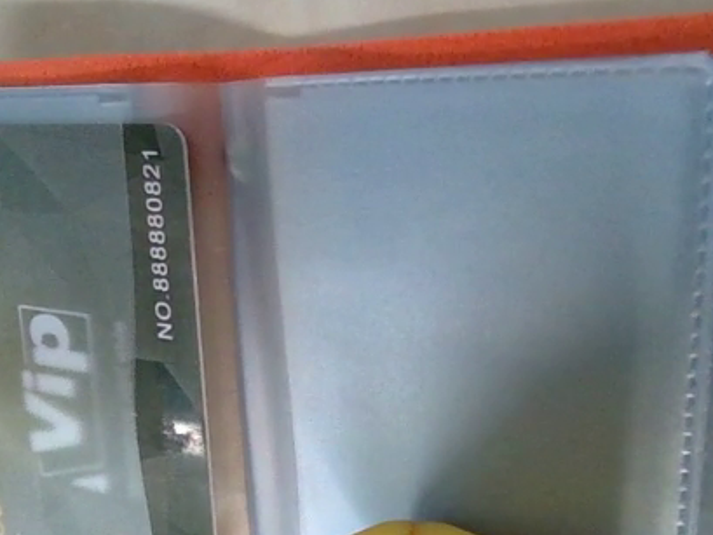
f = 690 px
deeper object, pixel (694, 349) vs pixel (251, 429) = pixel (251, 429)
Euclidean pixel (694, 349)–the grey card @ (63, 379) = 8.8cm
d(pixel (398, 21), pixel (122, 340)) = 5.7cm
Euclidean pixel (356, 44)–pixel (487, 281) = 3.5cm
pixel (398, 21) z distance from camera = 8.5cm
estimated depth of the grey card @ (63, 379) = 10.5cm
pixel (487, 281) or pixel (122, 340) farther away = pixel (122, 340)
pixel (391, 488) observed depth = 8.8cm
